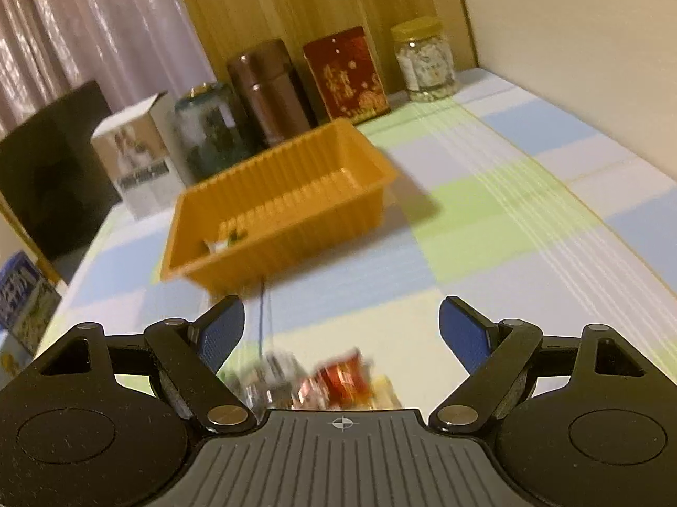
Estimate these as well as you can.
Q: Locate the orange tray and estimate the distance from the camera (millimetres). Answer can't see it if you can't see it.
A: (196, 265), 381 millimetres
